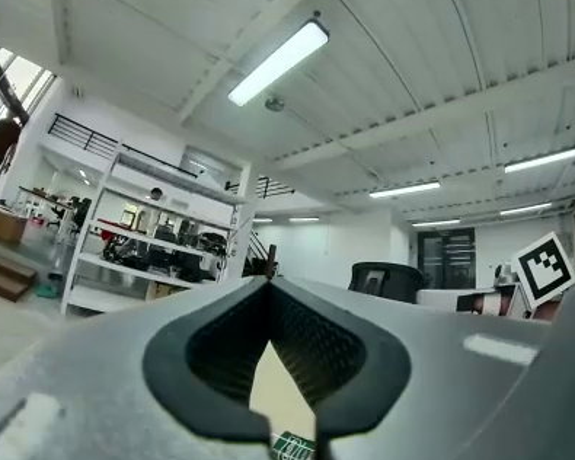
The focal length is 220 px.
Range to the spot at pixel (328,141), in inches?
116.9 in

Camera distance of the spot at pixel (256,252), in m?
6.771 m

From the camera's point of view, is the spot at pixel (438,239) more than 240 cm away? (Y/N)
Y

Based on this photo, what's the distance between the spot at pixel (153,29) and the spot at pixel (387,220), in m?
5.444 m

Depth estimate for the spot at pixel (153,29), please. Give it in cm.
127.0 cm

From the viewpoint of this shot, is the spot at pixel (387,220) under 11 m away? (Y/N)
Y

